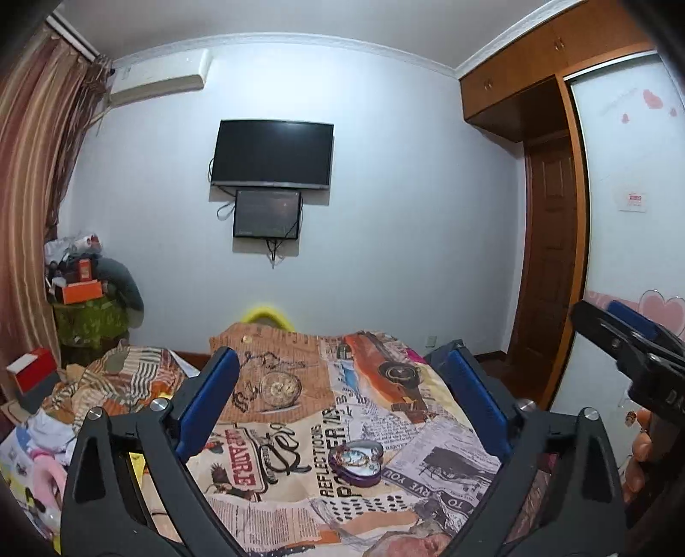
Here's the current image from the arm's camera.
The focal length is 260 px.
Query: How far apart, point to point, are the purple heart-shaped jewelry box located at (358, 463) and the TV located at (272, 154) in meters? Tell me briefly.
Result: They're about 1.559 metres apart.
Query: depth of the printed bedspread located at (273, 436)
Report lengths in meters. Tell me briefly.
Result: It's 0.464 metres away.
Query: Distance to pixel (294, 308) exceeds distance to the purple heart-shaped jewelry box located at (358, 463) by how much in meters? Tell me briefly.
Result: About 1.289 metres further away.
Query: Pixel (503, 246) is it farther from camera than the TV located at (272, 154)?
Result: Yes.
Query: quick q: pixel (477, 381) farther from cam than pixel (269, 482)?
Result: No.
